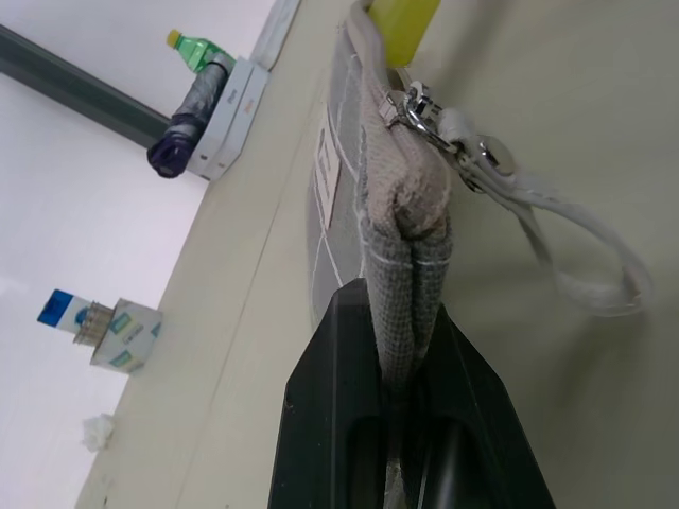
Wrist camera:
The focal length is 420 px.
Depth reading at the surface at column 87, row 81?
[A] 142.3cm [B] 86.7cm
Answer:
[B]
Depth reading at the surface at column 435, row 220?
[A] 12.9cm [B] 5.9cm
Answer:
[B]
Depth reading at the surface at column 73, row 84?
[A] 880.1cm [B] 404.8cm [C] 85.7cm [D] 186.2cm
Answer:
[C]
